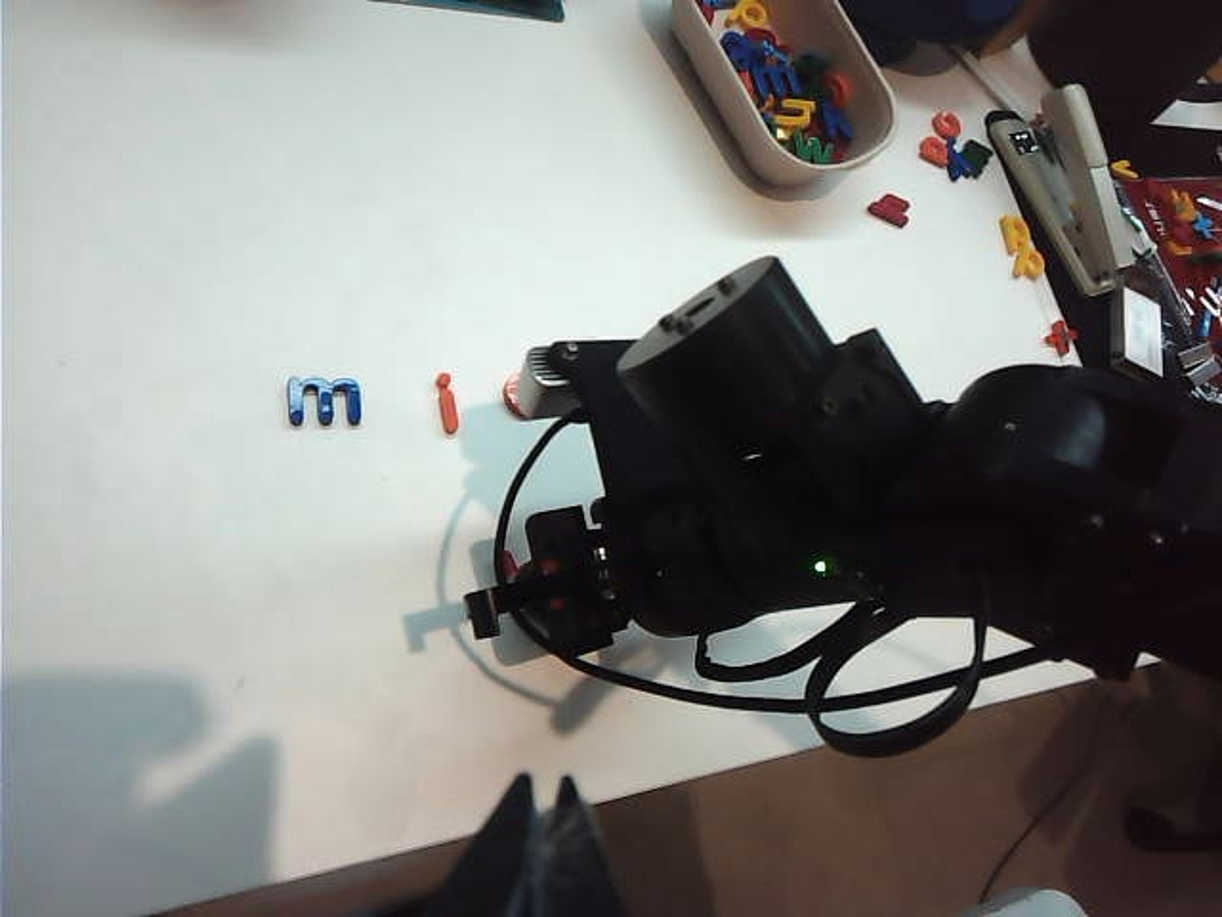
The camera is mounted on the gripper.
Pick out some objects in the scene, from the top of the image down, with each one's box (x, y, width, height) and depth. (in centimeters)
- white plastic container: [672, 0, 222, 185]; 61.3 cm
- grey stapler: [987, 84, 147, 212]; 68.8 cm
- blue letter m: [286, 376, 75, 50]; 42.8 cm

